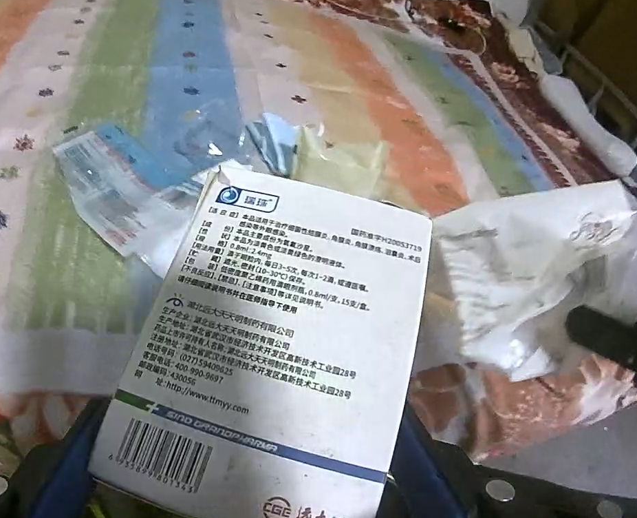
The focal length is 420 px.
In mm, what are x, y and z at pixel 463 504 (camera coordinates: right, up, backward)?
(31, -47, -70)

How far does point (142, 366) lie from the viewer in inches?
3.80

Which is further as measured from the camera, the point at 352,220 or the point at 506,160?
the point at 506,160

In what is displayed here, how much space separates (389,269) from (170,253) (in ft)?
0.824

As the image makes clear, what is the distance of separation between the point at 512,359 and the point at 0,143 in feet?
1.594

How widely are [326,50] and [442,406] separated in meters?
0.643

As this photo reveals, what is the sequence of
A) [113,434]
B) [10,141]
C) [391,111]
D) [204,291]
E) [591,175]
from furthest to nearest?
1. [591,175]
2. [391,111]
3. [10,141]
4. [204,291]
5. [113,434]

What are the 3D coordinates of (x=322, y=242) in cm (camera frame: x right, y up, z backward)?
(0.1, 0.5, -11.8)

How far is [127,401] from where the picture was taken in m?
0.091

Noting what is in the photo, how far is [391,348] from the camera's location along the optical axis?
10.6cm

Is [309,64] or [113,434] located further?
[309,64]

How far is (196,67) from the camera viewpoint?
0.542 metres

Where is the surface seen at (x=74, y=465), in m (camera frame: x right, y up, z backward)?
(-0.054, -0.047, -0.075)

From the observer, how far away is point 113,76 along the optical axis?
1.563ft

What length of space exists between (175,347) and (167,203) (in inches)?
11.01

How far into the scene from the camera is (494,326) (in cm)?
17.2

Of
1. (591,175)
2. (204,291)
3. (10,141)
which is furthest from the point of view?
(591,175)

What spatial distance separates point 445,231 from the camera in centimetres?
17.6

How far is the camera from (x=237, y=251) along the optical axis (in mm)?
115

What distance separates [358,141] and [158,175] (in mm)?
270

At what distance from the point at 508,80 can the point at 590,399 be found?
0.952m

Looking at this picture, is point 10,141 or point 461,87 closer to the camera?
point 10,141

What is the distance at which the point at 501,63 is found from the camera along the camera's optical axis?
1.119m
